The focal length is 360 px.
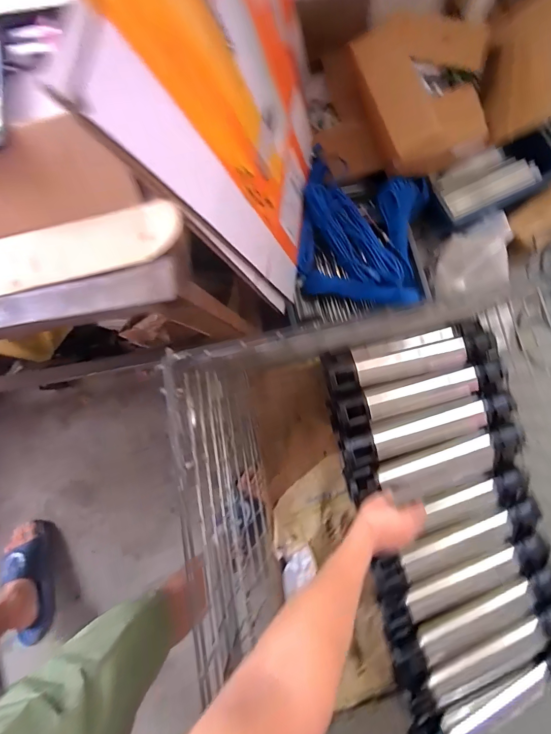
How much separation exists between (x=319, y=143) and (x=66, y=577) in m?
1.488

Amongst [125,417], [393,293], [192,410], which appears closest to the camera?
[192,410]

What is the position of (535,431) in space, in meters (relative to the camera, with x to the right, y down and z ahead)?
(0.526, 0.120, 0.681)

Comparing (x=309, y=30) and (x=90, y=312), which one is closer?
(x=90, y=312)

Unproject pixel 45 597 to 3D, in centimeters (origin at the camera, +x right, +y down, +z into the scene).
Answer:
(-62.3, 61.5, 120.6)

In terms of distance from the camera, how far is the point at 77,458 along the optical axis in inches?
48.95

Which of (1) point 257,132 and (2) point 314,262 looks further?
(2) point 314,262

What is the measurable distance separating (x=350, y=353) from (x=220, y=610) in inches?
18.16

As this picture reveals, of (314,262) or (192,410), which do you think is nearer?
(192,410)

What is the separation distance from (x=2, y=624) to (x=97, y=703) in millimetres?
710

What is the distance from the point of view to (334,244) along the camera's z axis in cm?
95.9

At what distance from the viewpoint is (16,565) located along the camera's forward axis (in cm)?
115.5

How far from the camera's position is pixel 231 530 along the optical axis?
2.271ft

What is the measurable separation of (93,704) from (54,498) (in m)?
0.878

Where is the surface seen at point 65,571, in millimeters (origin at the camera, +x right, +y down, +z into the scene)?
(-600, 572, 1248)

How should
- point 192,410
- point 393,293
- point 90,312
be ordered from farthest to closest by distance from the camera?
point 393,293 > point 192,410 > point 90,312

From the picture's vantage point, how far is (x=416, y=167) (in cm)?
90.8

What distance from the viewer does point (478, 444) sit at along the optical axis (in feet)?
2.285

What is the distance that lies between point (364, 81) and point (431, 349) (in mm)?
736

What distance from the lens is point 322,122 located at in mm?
1063

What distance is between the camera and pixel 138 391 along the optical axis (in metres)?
1.220

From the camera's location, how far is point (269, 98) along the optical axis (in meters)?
0.625

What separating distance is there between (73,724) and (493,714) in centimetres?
70.3
